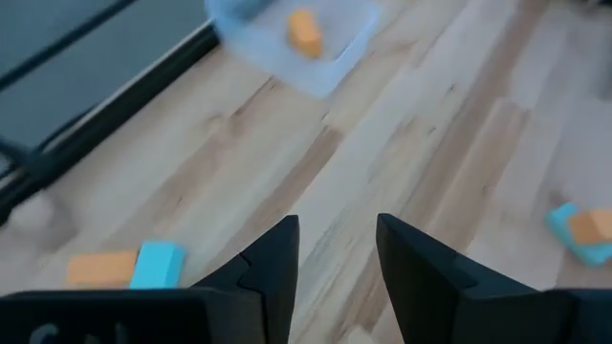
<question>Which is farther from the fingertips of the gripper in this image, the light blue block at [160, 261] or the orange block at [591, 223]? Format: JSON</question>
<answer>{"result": "orange block"}</answer>
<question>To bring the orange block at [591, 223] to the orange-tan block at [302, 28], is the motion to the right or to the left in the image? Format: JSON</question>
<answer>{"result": "left"}</answer>
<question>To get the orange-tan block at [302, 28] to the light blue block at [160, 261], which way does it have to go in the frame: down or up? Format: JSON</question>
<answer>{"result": "down"}</answer>
